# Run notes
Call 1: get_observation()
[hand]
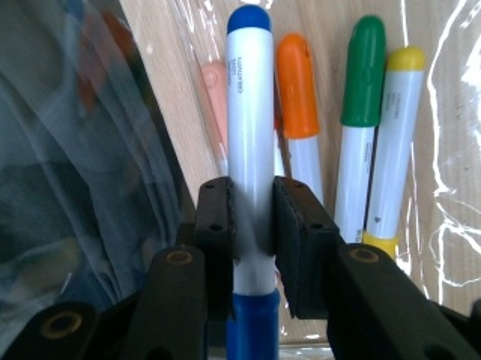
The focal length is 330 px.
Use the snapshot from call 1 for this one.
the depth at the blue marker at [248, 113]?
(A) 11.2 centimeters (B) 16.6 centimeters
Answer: A
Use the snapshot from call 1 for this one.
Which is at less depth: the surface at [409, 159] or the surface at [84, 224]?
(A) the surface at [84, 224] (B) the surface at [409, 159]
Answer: B
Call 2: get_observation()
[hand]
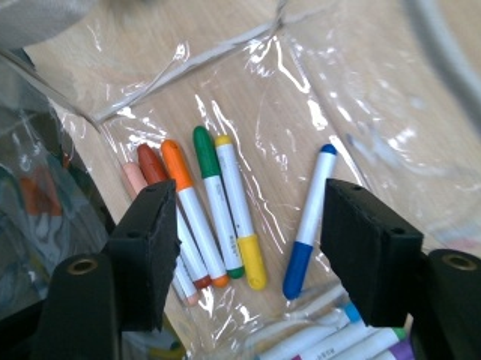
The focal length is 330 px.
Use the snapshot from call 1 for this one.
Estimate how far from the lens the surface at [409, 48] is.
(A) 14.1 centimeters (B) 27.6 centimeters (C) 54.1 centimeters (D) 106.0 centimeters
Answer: A
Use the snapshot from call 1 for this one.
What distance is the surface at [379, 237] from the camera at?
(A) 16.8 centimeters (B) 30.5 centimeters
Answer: A
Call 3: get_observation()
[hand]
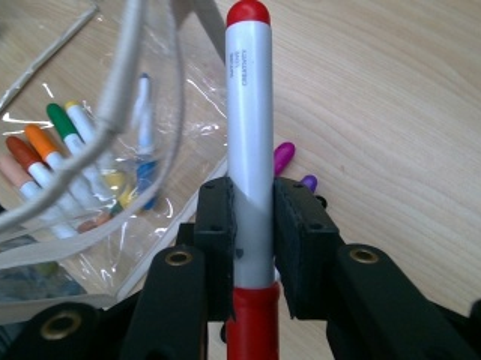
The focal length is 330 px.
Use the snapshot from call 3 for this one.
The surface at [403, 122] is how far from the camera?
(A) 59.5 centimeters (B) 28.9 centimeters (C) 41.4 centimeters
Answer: B
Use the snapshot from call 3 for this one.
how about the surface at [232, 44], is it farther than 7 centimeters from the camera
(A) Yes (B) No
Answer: A
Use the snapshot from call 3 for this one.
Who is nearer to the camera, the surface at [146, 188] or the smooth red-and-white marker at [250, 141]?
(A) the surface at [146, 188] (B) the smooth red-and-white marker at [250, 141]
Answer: B
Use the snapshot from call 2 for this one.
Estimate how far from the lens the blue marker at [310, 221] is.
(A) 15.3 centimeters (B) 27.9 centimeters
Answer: B
